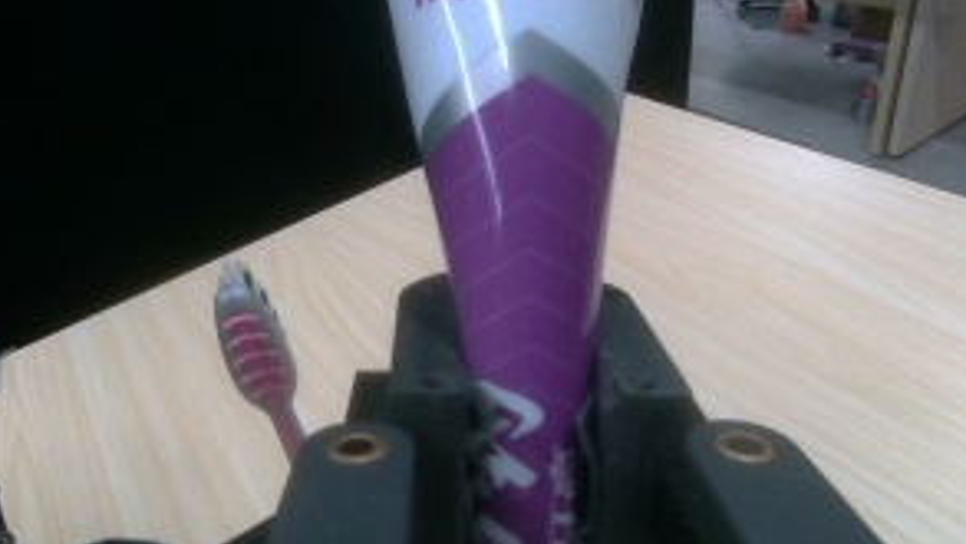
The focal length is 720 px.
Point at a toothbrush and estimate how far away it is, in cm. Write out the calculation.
Location: (255, 347)
Opposite edges: (231, 368), (288, 350)
Apparent size = √((288 − 231)² + (368 − 350)²) = 60 px
True size ≈ 1.2 cm
Depth = focal length × true size ÷ apparent size = 720 × 1.2 ÷ 60 = 14.4 cm
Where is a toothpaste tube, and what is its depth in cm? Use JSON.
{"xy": [532, 84], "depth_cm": 7.3}
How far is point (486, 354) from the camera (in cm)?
8.0
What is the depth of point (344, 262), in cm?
48.4
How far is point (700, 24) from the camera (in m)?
2.612
